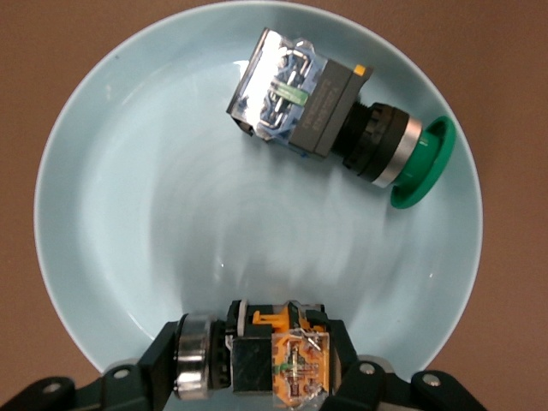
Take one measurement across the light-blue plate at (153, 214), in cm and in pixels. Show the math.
Actual size ≈ 17.8 cm
Edges: (36, 182), (481, 193)
Size in the image = √((481 − 36)² + (193 − 182)²) = 445 px
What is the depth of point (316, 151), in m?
0.119
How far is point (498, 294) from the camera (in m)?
0.159
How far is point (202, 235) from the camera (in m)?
0.155
